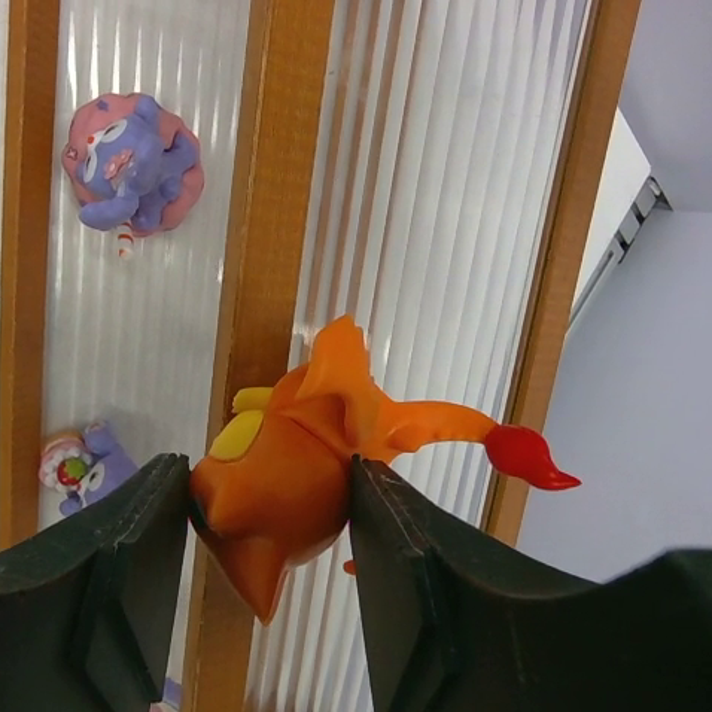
Question: Moving the purple toy @ (x=131, y=155) only sideways to close the gap with the orange toy @ (x=270, y=483), does it go right or left?
Answer: right

Question: If the photo were rotated 360 degrees, which side would the purple toy @ (x=131, y=155) end up on, right or left?
Answer: left

Question: With y measured upward from the image's bottom edge, is the y of the purple toy @ (x=131, y=155) less than the y of the orange toy @ (x=270, y=483)?
Answer: no

Question: Pulled directly away from the camera, would the orange toy @ (x=270, y=483) lead the way ahead of the purple toy @ (x=131, y=155)?
Answer: no

Question: Cropping slivers off the image's lower edge, which object is lost sooner, the orange toy @ (x=270, y=483) or the purple toy @ (x=131, y=155)?
Answer: the orange toy

